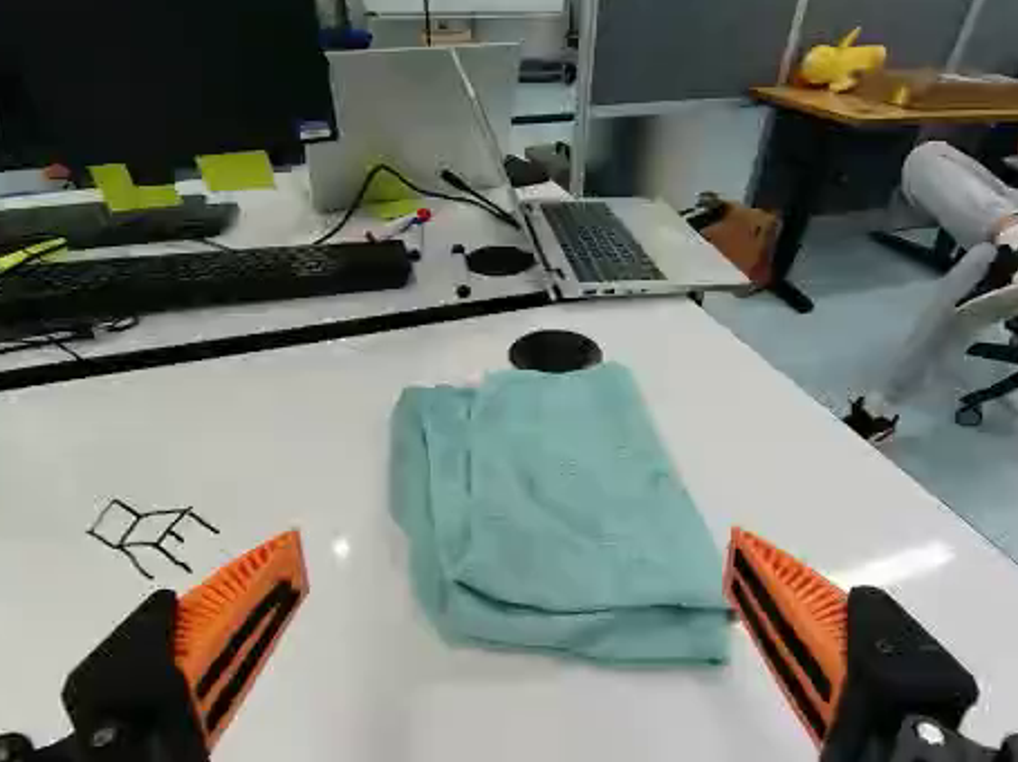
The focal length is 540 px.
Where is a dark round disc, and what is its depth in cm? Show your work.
Position in the image: (554, 348)
Edge pixels: (507, 351), (602, 351)
Span in the image = 602 − 507 = 95 px
True span ≈ 9.2 cm
Depth = focal length × true span ÷ span in the image = 540 × 9.2 ÷ 95 = 52.3 cm
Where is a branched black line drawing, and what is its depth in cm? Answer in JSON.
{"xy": [155, 532], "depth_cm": 35.4}
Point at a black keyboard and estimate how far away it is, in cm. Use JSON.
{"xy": [191, 276], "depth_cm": 58.1}
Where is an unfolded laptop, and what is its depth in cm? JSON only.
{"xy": [613, 245], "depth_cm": 68.5}
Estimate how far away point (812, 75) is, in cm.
209.3
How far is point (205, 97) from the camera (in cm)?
54.0
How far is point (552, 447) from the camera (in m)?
0.397
